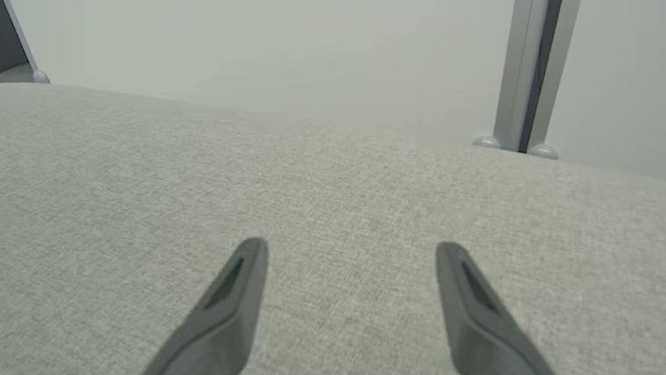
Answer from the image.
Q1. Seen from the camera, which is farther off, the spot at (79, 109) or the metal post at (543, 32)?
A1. The metal post at (543, 32) is further away.

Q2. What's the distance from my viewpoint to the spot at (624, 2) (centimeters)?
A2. Estimated at 42.5cm.

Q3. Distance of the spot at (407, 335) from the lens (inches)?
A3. 5.5in, roughly.

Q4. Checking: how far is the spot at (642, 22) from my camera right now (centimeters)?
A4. It's 42.3cm away.

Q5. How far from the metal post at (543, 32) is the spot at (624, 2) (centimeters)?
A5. Roughly 8.1cm in a straight line.

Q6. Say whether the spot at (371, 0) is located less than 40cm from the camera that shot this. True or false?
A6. false

